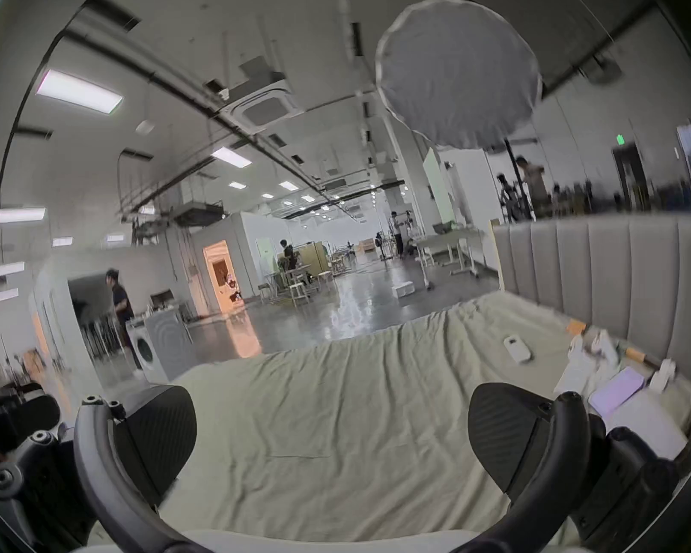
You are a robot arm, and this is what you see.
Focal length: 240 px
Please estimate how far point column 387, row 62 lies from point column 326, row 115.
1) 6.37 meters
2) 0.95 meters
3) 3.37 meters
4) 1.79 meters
1
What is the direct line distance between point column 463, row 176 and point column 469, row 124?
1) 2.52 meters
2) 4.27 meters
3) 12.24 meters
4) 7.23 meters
1
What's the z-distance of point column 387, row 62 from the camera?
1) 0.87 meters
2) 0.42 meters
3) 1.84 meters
1
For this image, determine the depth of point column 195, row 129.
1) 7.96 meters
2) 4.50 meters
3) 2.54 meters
2
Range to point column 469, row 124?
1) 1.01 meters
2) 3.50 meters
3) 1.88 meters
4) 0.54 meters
1
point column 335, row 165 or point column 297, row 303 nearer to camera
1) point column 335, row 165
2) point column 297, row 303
2
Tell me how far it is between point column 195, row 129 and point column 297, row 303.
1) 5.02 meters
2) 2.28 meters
1
